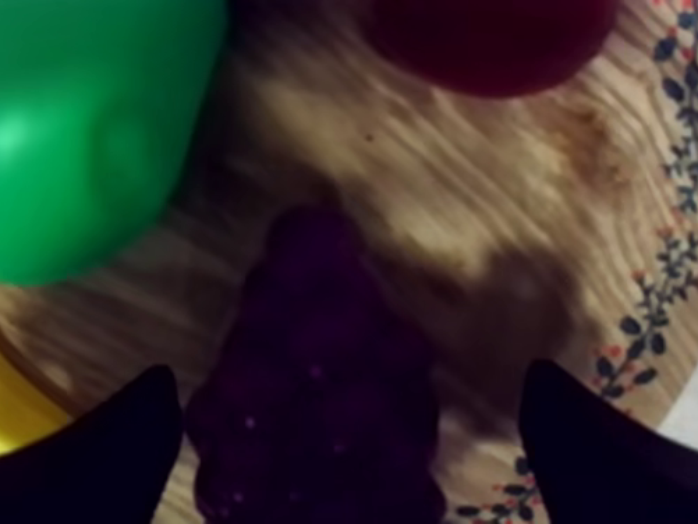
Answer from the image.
The camera's distance to pixel (503, 63) comes out to 11.2 centimeters.
The distance from pixel (666, 333) to pixel (2, 184) is 16.3 centimeters.
The distance from the camera to pixel (2, 184) is 7.5 centimeters.
The distance from the camera to pixel (513, 491) minus the distance to pixel (257, 162) comes out to 3.1 centimeters.
